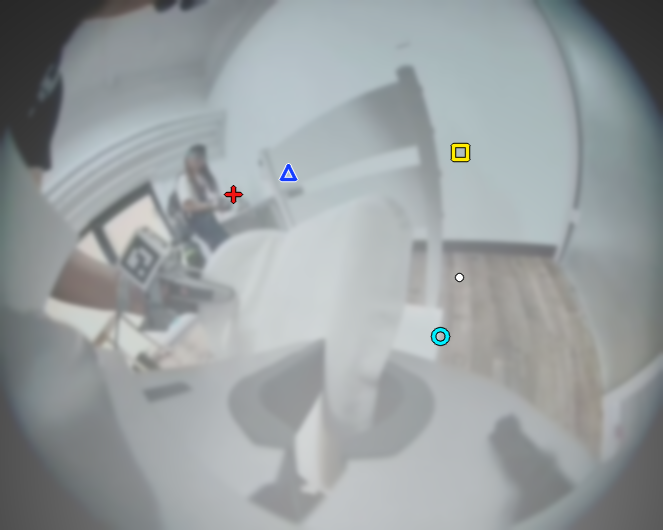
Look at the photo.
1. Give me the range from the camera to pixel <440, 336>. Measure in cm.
Its depth is about 63.4 cm.
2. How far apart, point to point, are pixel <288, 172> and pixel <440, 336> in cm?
roughly 90.4 cm
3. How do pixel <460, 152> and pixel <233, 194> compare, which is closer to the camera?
Pixel <460, 152> is the nearer one.
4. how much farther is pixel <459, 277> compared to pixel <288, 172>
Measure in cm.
Just about 51.4 cm.
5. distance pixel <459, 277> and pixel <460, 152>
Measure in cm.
Somewhere around 78.1 cm.
